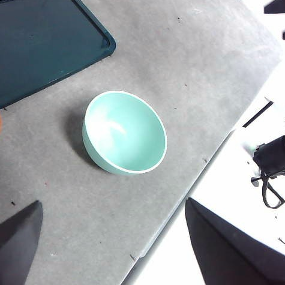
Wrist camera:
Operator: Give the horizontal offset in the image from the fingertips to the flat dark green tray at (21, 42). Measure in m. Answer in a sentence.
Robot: Lining my fingers up with the flat dark green tray at (21, 42) takes a sideways move of 0.14 m left.
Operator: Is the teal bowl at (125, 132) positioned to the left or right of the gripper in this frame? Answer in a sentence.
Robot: Relative to the end effector, the teal bowl at (125, 132) falls on the right.
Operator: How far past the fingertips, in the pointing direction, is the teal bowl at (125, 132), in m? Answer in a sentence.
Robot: Looking down the gripper's axis, the fingertips are behind the teal bowl at (125, 132) by 0.29 m.
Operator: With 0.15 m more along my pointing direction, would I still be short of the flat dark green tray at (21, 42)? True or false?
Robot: true
